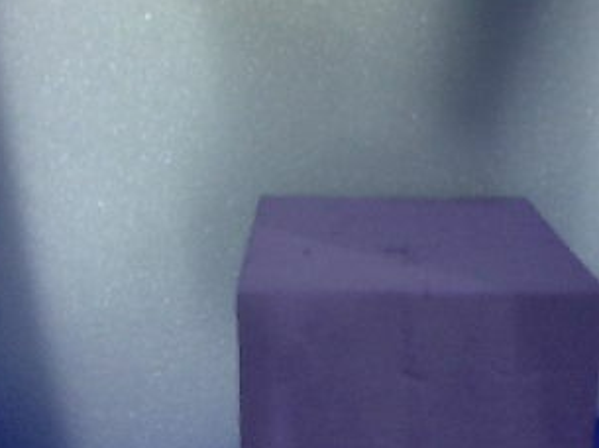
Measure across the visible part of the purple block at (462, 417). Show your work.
True span ≈ 5.8 cm
Opposite edges: (240, 417), (596, 417)
Span in pixels = 596 - 240 = 356 px
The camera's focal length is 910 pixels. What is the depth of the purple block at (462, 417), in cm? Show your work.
Distance from the camera = focal length × true span / span in pixels = 910 × 5.8 / 356 = 14.8 cm
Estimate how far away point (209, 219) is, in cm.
19.7
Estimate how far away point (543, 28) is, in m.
0.195
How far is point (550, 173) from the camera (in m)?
0.203
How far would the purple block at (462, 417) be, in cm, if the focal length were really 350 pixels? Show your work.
Distance from the camera = focal length × true span / span in pixels = 350 × 5.8 / 356 = 5.7 cm
